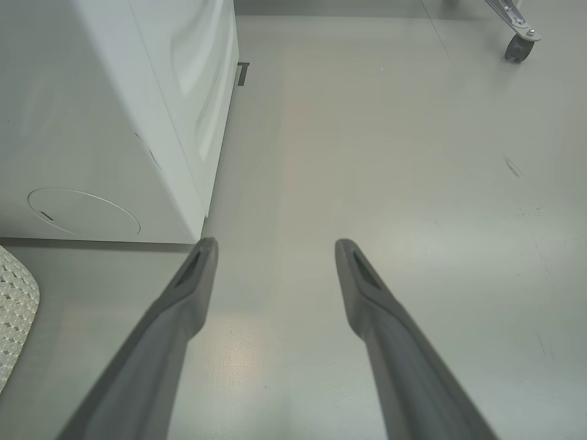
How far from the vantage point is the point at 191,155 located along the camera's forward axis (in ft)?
1.04

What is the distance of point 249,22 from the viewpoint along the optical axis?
0.73 meters

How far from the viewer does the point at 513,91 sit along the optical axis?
616mm

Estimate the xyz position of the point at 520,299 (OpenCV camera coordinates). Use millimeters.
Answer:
(271, 95, 378)

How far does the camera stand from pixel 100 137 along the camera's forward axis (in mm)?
206

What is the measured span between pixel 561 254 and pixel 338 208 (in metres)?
0.29

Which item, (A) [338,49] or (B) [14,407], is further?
(A) [338,49]

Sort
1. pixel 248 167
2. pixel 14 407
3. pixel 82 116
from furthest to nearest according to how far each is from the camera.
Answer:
pixel 248 167
pixel 14 407
pixel 82 116

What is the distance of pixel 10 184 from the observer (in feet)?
0.81

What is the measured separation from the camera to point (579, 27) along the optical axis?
795 mm

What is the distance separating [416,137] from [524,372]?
363 mm

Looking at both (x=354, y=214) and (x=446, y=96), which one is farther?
(x=446, y=96)

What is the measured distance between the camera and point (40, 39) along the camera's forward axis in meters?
0.14

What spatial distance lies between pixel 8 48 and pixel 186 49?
0.17 meters

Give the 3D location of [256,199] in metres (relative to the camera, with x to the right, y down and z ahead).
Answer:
(-0.054, -0.029, 0.436)

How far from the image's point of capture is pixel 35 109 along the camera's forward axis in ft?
0.59

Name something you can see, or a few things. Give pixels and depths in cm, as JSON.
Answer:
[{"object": "white washing machine", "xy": [56, 123], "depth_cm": 19.1}]

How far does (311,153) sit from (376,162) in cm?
10.3
